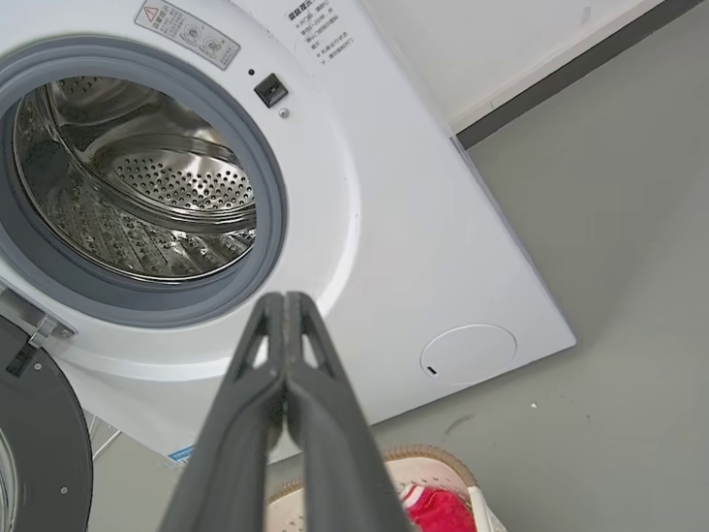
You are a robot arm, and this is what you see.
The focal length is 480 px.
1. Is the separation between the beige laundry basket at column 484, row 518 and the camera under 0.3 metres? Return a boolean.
False
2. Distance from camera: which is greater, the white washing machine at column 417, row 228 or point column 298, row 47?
The white washing machine at column 417, row 228.
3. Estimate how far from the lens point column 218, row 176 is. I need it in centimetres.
84 centimetres.
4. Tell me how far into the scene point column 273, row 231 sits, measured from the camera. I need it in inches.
20 inches.
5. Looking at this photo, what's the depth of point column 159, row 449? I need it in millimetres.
707 millimetres.
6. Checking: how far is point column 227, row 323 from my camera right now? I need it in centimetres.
58 centimetres.
